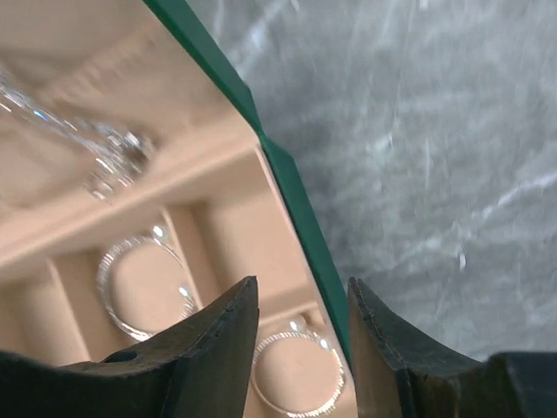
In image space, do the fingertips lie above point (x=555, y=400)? Yep.
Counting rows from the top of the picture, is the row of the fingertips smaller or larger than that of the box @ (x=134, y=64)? Larger.
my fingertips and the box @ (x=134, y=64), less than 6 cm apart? Nope.
